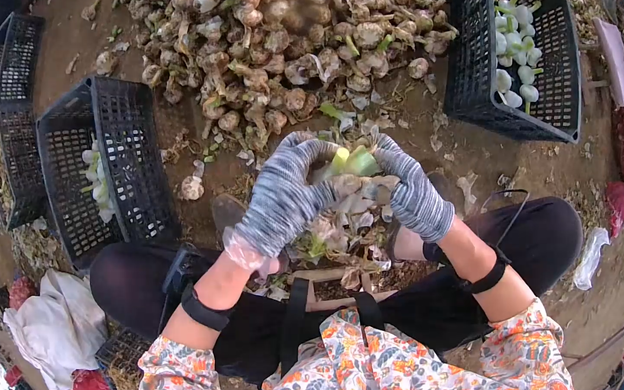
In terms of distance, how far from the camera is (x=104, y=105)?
0.432 meters

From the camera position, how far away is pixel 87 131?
0.625 meters

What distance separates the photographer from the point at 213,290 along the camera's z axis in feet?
0.819

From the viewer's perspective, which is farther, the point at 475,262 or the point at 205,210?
the point at 205,210

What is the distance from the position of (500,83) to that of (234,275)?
69.6 cm

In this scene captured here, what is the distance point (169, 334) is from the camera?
0.253m

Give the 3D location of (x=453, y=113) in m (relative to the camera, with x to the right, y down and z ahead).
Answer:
(0.353, -0.204, 0.575)

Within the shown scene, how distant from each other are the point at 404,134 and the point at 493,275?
1.438 ft

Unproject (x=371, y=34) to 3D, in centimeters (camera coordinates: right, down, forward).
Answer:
(11.7, -31.7, 44.9)

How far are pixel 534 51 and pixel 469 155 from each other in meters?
0.375

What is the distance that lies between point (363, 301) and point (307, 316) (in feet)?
0.521

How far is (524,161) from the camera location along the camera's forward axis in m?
0.596

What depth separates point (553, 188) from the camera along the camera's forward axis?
1.972 ft

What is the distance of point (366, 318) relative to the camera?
1.293 feet

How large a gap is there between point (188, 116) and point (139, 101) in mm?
155

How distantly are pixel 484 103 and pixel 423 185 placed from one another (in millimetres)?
373

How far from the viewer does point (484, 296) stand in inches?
10.64

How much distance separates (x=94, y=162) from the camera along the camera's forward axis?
59.0cm

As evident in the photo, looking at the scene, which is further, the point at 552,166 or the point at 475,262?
the point at 552,166

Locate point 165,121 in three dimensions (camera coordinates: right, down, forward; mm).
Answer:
(-405, -200, 630)
